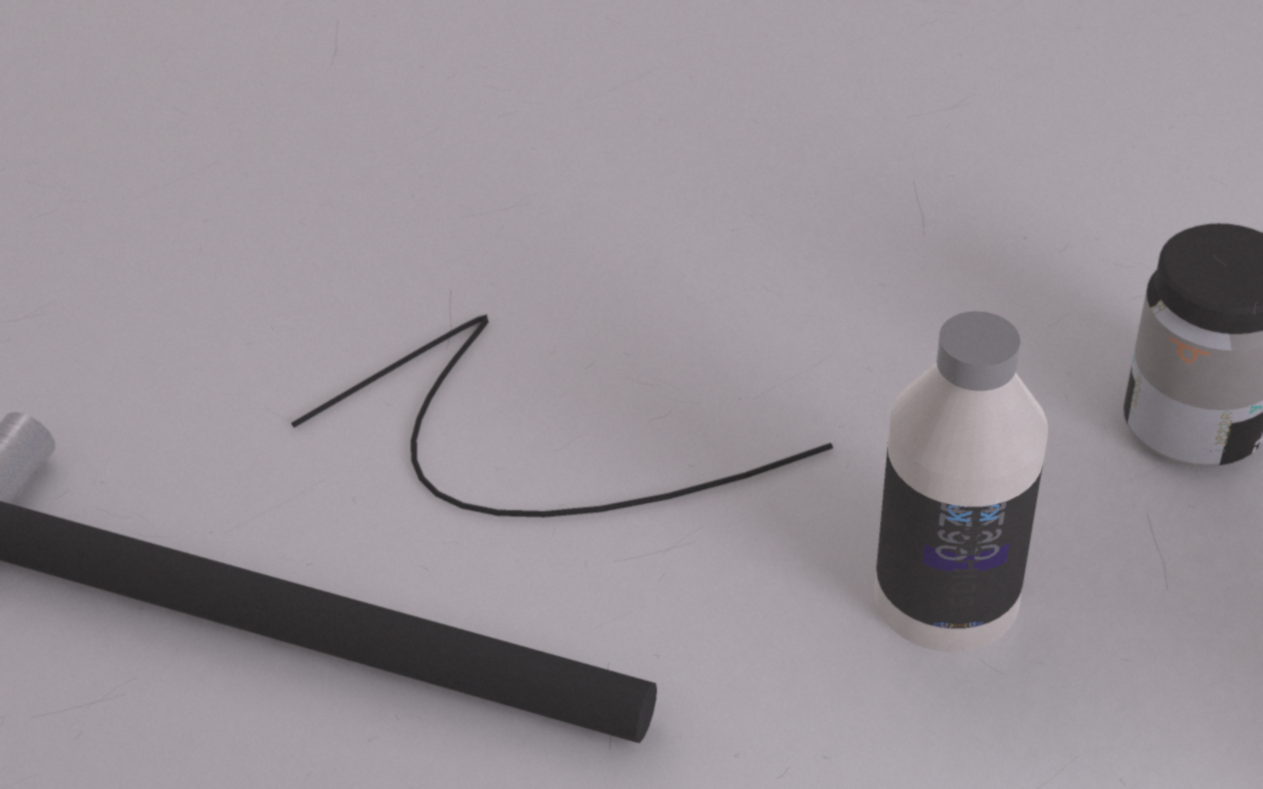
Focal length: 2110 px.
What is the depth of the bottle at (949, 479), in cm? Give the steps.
Physical span: about 5.9 cm
Edge pixels: (885, 473), (1038, 489)
Span in the image = sqrt((1038 - 885)^2 + (489 - 473)^2) = 154 px
Distance from the camera = focal length * physical span / span in the image = 2110 * 5.9 / 154 = 80.8 cm
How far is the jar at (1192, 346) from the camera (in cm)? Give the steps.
Physical span: about 10.6 cm
Edge pixels: (1192, 227), (1192, 465)
Span in the image = 465 - 227 = 238 px
Distance from the camera = focal length * physical span / span in the image = 2110 * 10.6 / 238 = 94.0 cm
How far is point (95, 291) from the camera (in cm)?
104.0
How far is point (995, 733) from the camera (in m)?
0.837
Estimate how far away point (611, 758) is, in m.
0.832
